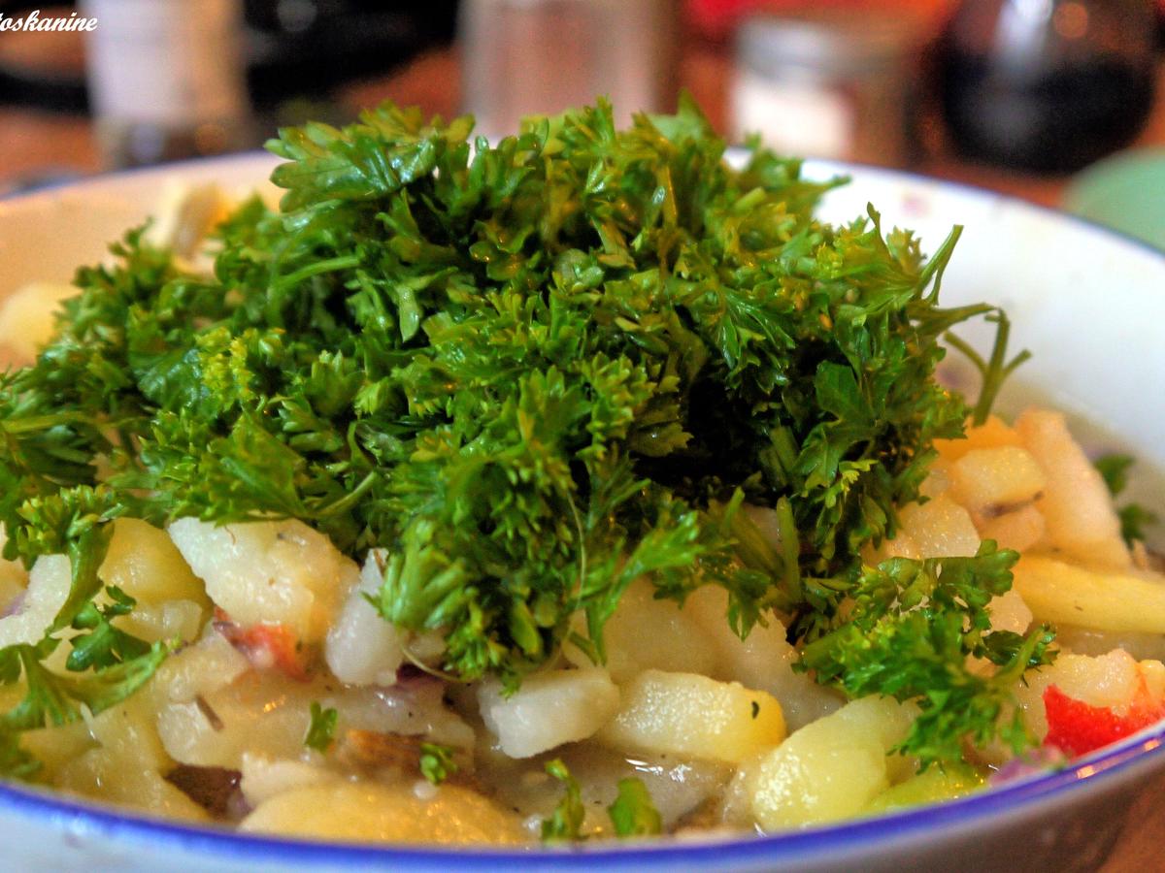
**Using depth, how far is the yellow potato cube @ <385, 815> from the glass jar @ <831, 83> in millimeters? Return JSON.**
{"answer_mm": 386}

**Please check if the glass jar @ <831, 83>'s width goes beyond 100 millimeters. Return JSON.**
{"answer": false}

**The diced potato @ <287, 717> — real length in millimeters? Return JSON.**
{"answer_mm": 36}

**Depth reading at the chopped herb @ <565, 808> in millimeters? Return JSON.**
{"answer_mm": 210}

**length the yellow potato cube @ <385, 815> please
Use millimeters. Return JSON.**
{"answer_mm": 31}

